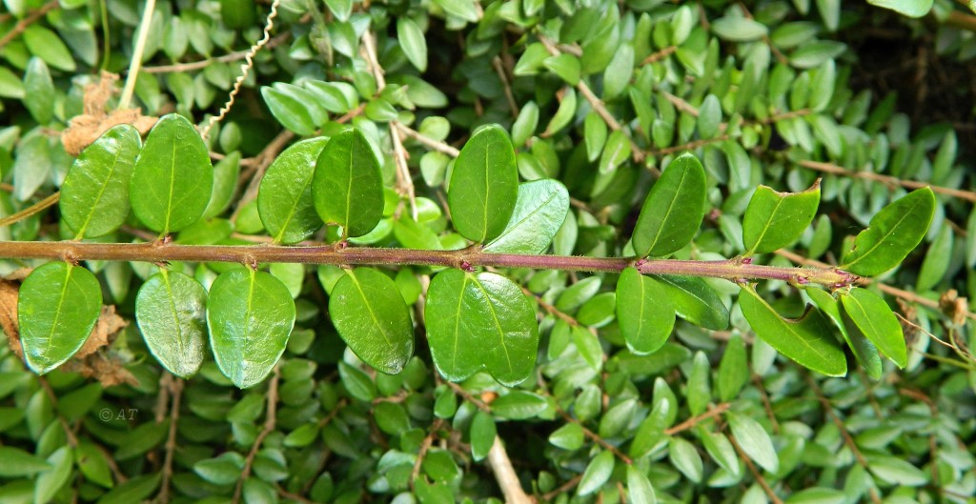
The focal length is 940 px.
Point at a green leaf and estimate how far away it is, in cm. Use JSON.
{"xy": [172, 176], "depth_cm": 11.8}
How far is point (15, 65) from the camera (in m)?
0.164
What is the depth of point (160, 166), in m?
0.117
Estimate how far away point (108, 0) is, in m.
0.164
